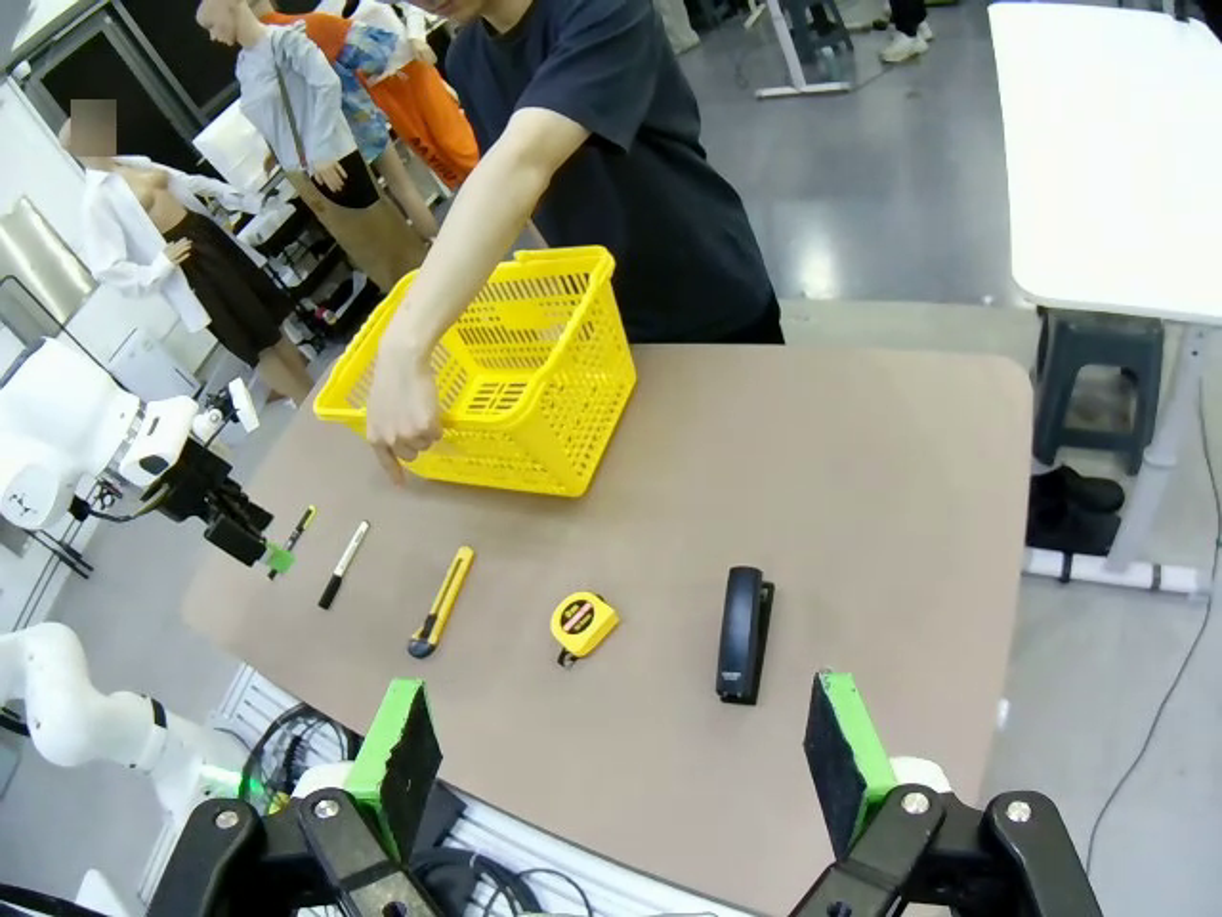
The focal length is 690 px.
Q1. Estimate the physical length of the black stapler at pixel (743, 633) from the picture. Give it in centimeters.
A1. 12.0

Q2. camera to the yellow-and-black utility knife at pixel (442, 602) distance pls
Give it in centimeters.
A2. 78.1

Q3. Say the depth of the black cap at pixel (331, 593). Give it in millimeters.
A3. 875

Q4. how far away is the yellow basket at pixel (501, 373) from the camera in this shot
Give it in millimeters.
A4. 993

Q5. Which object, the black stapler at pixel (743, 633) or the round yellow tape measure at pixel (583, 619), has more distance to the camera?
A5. round yellow tape measure

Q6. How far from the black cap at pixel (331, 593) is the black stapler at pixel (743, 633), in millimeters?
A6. 576

